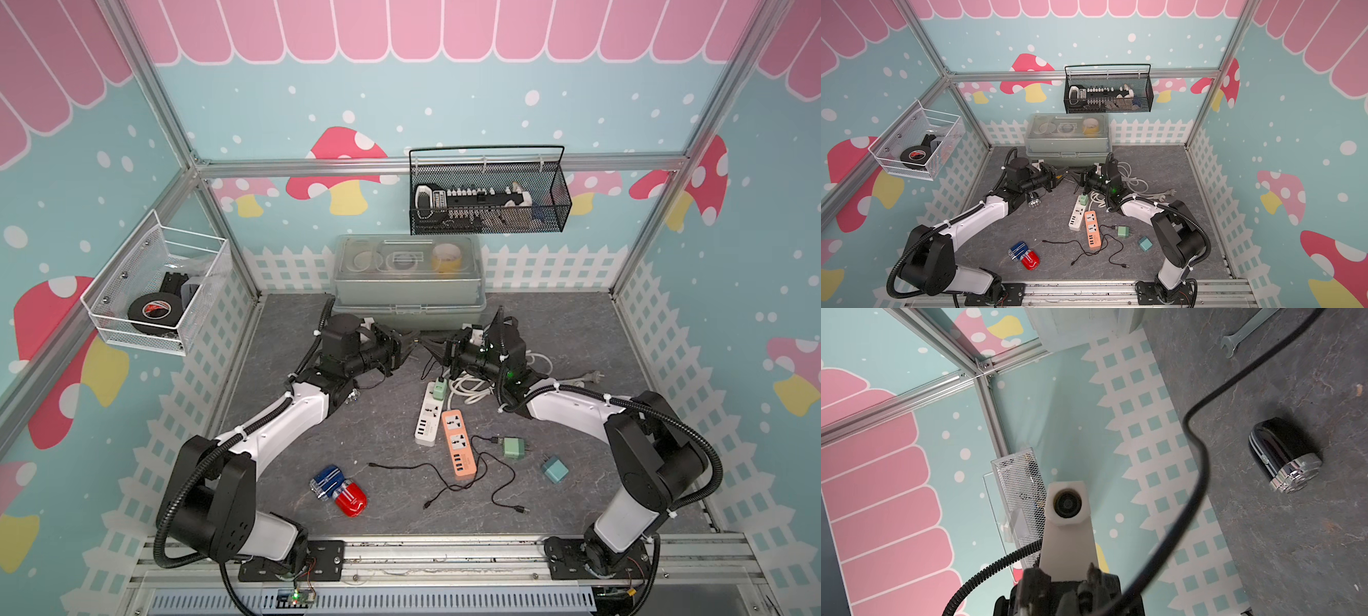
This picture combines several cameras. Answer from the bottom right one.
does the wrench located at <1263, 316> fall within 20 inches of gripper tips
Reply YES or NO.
YES

